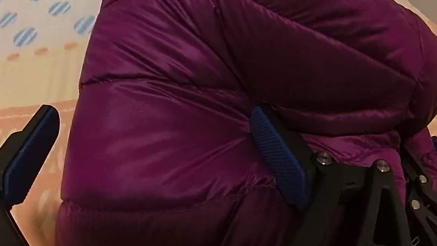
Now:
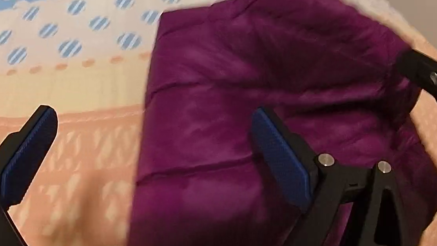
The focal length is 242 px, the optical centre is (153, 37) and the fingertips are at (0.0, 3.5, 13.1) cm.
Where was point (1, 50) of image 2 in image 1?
out of view
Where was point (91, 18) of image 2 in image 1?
[51, 3]
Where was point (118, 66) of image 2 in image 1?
[71, 53]
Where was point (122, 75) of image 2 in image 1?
[74, 63]
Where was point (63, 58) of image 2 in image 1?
[17, 48]
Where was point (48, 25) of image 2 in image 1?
[8, 14]
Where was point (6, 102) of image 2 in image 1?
out of view
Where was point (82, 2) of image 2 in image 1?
out of view
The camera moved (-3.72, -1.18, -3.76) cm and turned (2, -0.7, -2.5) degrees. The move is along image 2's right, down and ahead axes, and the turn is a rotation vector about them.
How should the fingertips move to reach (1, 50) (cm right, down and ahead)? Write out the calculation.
In image 1: out of view, so can't triangulate
Depth ≈ 27.4 cm
Right of the camera ≈ -20.0 cm
Down from the camera ≈ 1.7 cm
Offset = (right, down, depth) − fingertips = (-20.0, 1.7, 27.4) − (0.0, 3.5, 13.1) = (-20.0, -1.8, 14.3) cm
Would the fingertips close on that exact spot? no
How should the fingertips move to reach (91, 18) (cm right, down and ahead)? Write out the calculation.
In image 1: (51, 3)
Lens distortion: too large to triangulate
Depth ≈ 32.4 cm
Right of the camera ≈ -8.5 cm
Down from the camera ≈ -2.6 cm
Offset = (right, down, depth) − fingertips = (-8.5, -2.6, 32.4) − (0.0, 3.5, 13.1) = (-8.5, -6.1, 19.3) cm
Would the fingertips close on that exact spot? no
